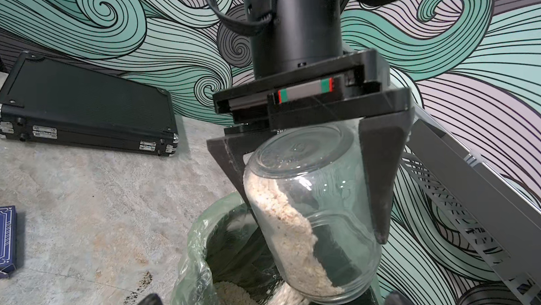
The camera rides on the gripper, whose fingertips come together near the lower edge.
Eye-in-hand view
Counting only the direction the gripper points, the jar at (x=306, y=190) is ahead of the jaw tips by 4.3 cm.
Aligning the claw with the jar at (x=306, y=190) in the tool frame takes 1.9 cm right and 2.7 cm up.
